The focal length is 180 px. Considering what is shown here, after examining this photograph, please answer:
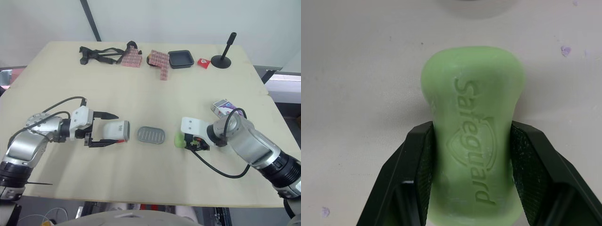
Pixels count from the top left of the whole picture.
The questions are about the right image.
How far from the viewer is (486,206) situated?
0.257 ft

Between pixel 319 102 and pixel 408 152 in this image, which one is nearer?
pixel 408 152

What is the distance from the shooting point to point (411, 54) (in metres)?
0.105

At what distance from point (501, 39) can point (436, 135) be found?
0.068 metres

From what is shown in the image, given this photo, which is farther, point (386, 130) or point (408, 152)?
point (386, 130)

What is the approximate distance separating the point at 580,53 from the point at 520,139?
0.074 m

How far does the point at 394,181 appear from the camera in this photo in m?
0.059

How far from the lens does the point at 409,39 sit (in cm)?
10.6

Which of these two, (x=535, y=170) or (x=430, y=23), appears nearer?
(x=535, y=170)

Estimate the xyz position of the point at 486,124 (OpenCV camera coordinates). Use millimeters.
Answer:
(14, 5, 77)

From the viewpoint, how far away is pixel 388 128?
10.4cm

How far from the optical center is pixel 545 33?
10.8 cm

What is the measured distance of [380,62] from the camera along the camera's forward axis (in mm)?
105

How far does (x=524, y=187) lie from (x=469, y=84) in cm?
4.6

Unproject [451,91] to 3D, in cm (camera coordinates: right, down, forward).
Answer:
(-0.1, -0.9, 7.5)

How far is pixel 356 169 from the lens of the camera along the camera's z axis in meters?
0.104

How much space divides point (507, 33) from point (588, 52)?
1.98 inches
